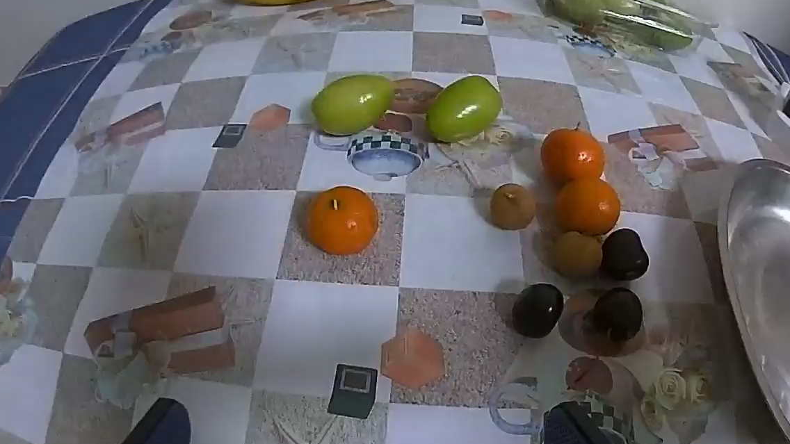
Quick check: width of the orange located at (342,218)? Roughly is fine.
0.04 m
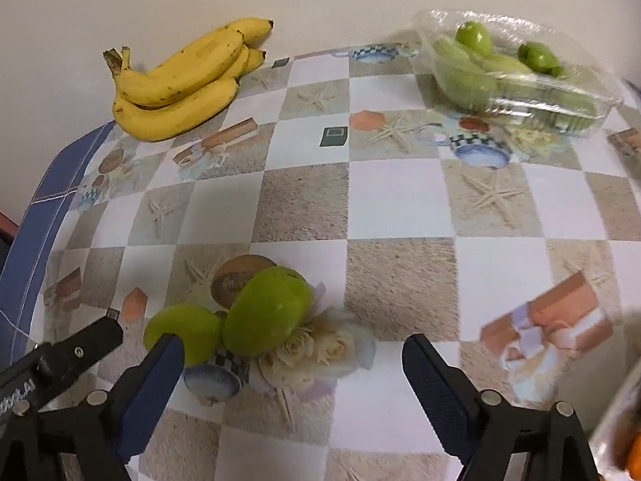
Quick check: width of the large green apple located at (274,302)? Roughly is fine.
0.03 m
